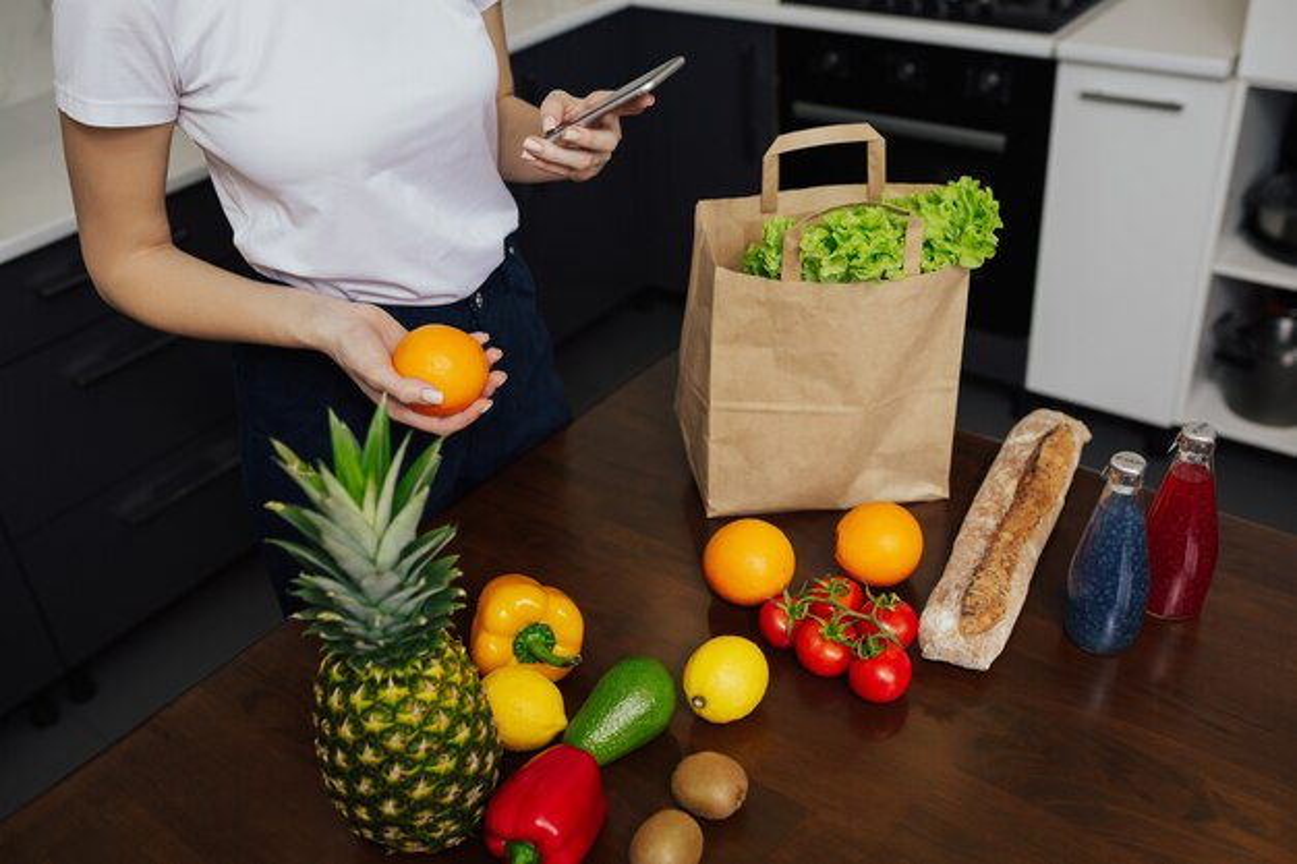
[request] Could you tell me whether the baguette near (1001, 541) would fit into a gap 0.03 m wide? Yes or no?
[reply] no
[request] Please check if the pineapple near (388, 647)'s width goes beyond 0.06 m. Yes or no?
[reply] yes
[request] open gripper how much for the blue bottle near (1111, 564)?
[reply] roughly 0.06 m
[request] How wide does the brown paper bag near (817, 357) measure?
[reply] roughly 0.26 m
